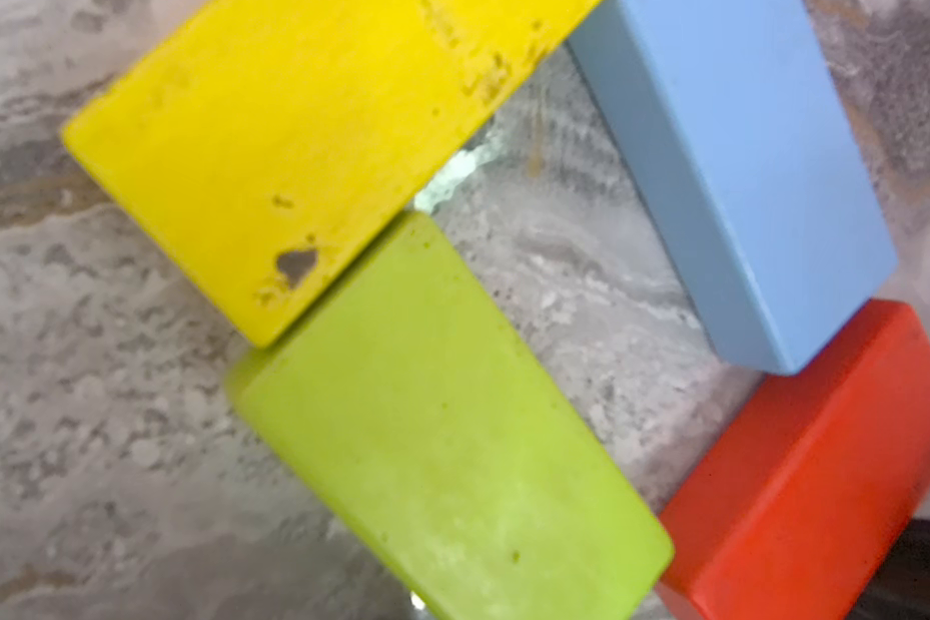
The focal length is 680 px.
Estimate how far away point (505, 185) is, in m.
0.10
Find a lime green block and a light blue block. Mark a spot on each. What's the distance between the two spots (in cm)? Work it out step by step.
Lime green block: pixel (400, 395), depth ≈ 7.9 cm
Light blue block: pixel (701, 57), depth ≈ 9.1 cm
Offset in the image plane ≈ 5.7 cm
Depth offset = 9.1 − 7.9 = 1.2 cm
Distance = √(offset in the image plane² + depth offset²) = √(5.7² + 1.2²) = 5.8 cm
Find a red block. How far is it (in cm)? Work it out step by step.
Pixel: (801, 495)
Edges: (728, 426), (892, 543)
Size in the image = √((892 − 728)² + (543 − 426)²) = 201 px
Physical size ≈ 3.2 cm
Distance from the camera = focal length × physical size ÷ size in the image = 680 × 3.2 ÷ 201 = 10.8 cm
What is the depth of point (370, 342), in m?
0.08
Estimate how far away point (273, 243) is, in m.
0.07
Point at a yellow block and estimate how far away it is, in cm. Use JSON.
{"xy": [274, 132], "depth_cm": 7.1}
